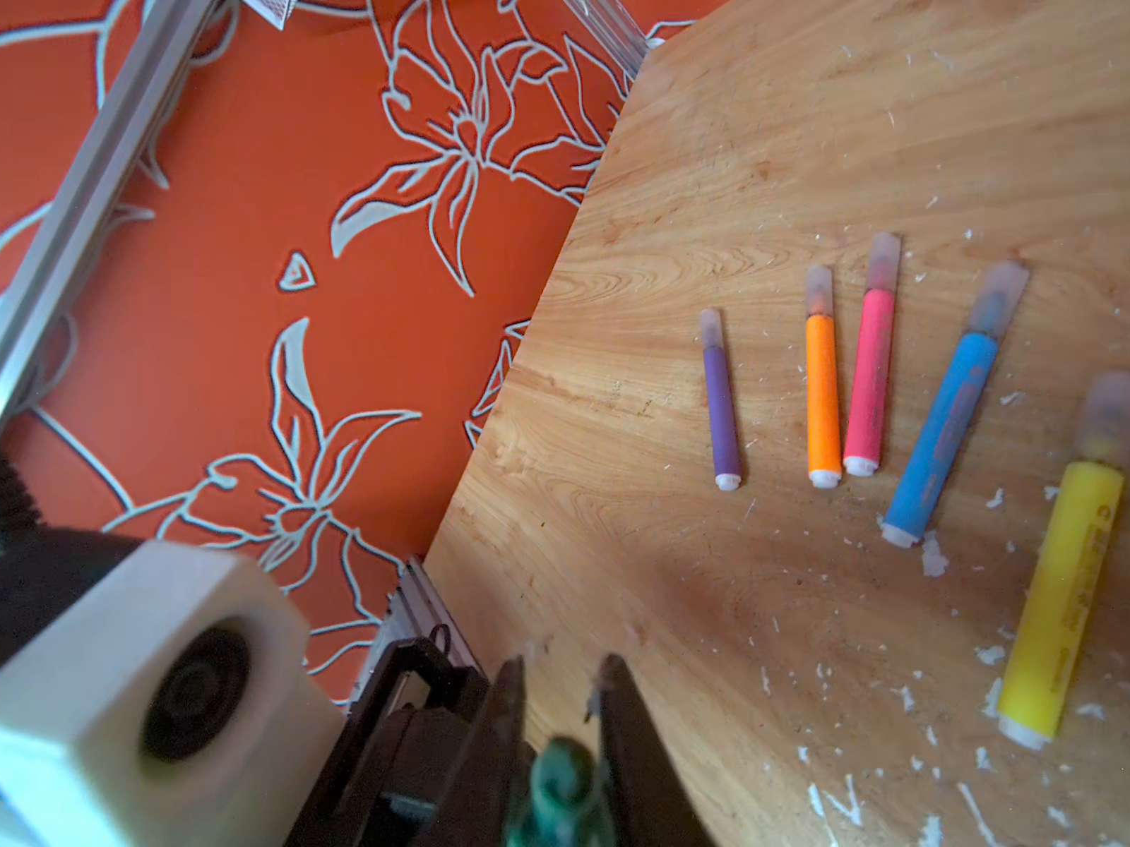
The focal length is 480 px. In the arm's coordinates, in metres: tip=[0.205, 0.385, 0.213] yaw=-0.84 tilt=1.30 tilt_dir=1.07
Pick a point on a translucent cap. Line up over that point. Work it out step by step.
Translucent cap: pixel (1115, 410)
Spot straight below the gripper: (928, 745)
Error right in the image ≈ 0.108 m
Error up in the image ≈ 0.092 m
Image right, in the arm's axes = (cos(yaw), sin(yaw)) = (cos(-0.84), sin(-0.84)) = (0.667, -0.745)
Image up, in the arm's axes = (-sin(yaw), cos(yaw)) = (0.745, 0.667)
Move = error right · image right + error up · image up = 0.108 · (0.667, -0.745) + 0.092 · (0.745, 0.667) = (0.141, -0.019) m
New position = tip + move = (0.205, 0.385) + (0.141, -0.019) = (0.346, 0.366) m
Length of the move = √(0.141² + (-0.019)²) = 0.142 m
Lined up before moving (within 0.02 m)? 0.142 ≥ 0.02, so no
